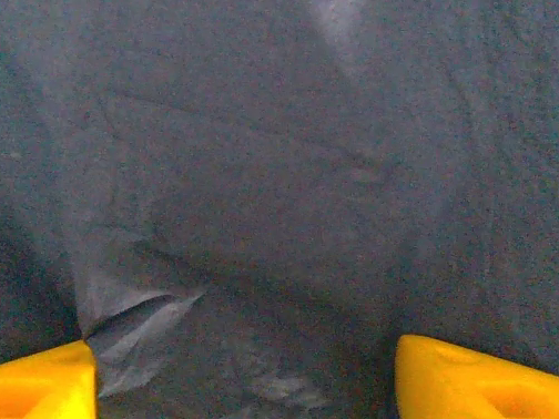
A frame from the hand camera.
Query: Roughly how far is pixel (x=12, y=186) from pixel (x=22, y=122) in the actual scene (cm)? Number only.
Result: 1.2
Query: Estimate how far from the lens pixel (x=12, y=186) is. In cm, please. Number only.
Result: 7.9
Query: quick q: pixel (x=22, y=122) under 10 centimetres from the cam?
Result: yes
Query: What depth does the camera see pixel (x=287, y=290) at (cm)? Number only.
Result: 8.2
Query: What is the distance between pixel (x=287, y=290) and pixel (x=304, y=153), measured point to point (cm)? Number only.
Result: 2.6
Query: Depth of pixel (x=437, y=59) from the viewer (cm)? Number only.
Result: 7.7
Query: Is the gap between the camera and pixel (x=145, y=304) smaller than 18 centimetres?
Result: yes
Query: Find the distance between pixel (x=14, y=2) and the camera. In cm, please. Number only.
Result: 7.7
